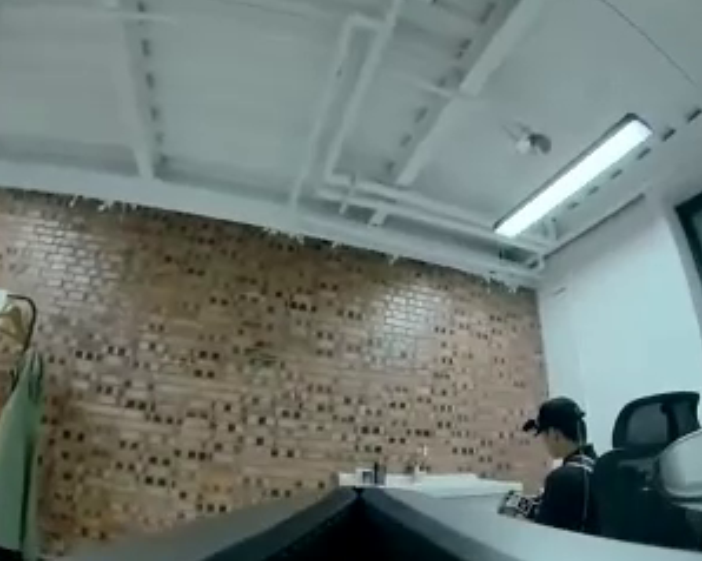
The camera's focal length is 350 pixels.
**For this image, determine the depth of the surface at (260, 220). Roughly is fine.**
Looks like 98 in.

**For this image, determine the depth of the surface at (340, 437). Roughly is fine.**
Looks like 81 in.

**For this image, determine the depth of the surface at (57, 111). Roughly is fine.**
Looks like 77 in.

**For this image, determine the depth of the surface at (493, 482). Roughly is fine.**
Looks like 80 in.

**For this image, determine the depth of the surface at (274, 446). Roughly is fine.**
Looks like 76 in.

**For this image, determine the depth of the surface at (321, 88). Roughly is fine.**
Looks like 77 in.

